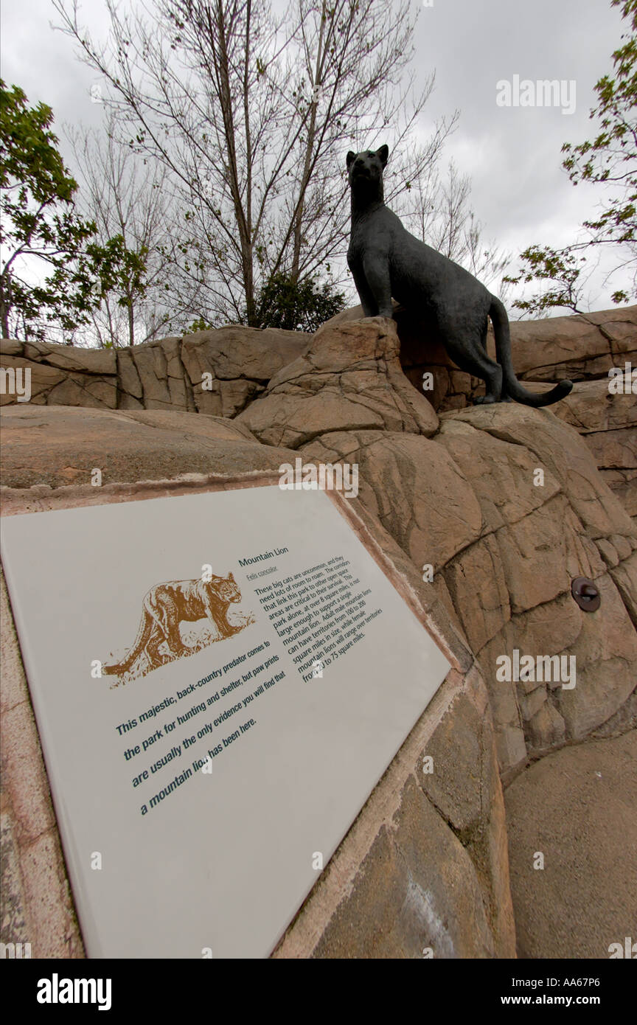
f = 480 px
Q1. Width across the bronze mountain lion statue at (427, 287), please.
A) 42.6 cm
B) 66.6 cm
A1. A

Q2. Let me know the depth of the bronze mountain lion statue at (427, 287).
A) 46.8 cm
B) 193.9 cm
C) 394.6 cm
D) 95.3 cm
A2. B

